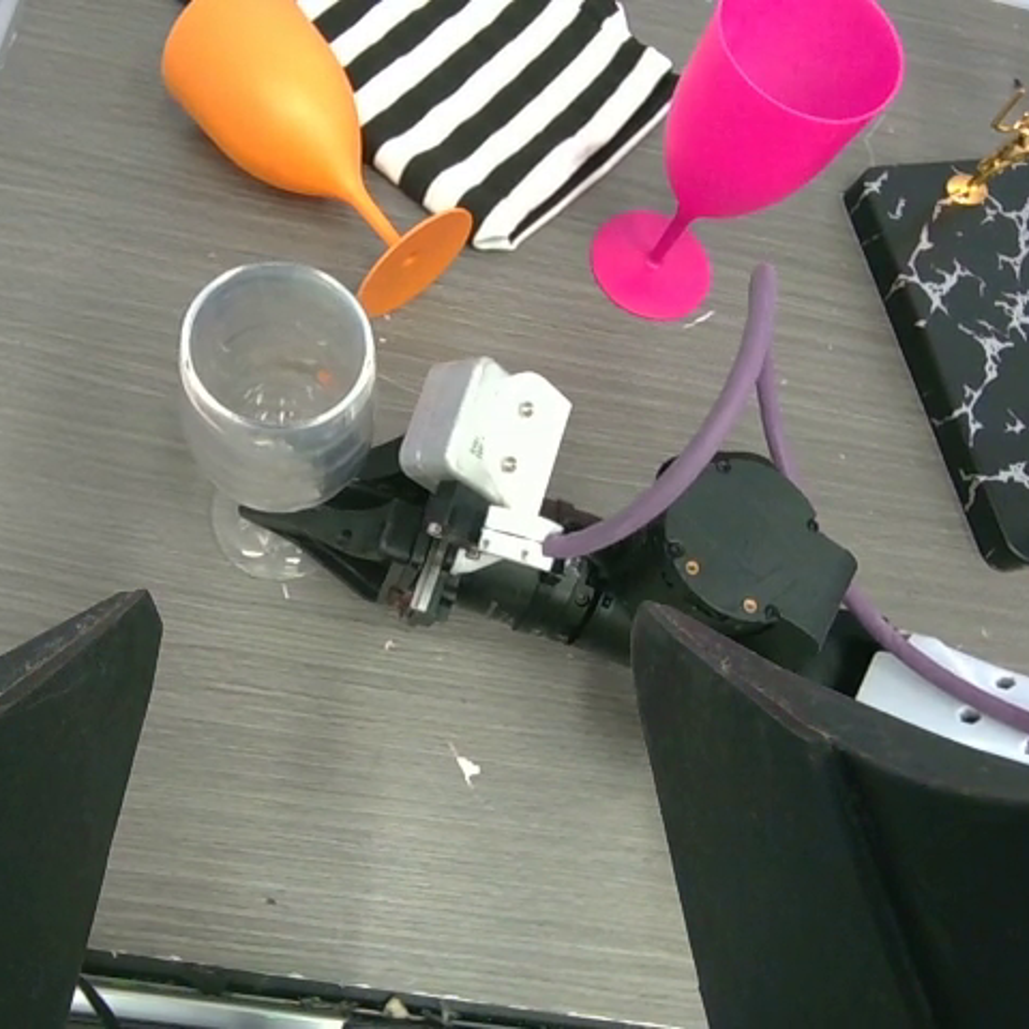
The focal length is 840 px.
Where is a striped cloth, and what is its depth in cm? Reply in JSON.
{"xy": [498, 106], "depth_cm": 51.0}
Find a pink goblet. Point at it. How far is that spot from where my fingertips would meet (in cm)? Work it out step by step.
Where the fingertips would meet: at (392, 613), depth ≈ 14.9 cm
Pink goblet: at (787, 76), depth ≈ 38.8 cm
Ahead = object depth - fingertip depth = 38.8 - 14.9 = 23.9 cm
Right of the fingertips ≈ 18.1 cm
Down from the fingertips ≈ -22.3 cm
Distance = √(ahead² + right² + down²) = √(23.9² + 18.1² + (-22.3)²) = 37.4 cm
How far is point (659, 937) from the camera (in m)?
0.388
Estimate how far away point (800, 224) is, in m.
0.526
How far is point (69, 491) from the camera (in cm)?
41.1
